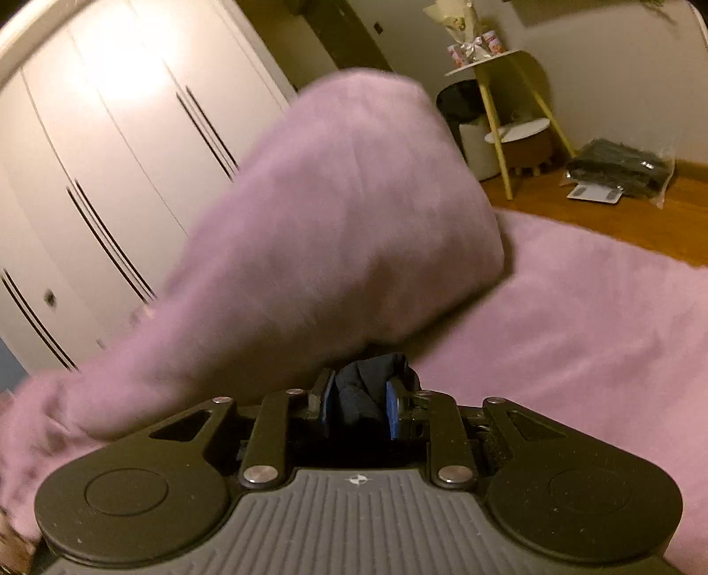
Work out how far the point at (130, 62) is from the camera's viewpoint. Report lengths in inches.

about 43.4 inches

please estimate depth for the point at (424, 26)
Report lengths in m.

about 1.611 metres

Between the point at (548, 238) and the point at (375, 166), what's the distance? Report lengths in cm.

about 20.4 centimetres

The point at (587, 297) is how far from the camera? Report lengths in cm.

about 21.9 centimetres

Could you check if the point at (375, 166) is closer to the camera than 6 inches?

no

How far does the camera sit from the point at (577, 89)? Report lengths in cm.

about 108.3 centimetres

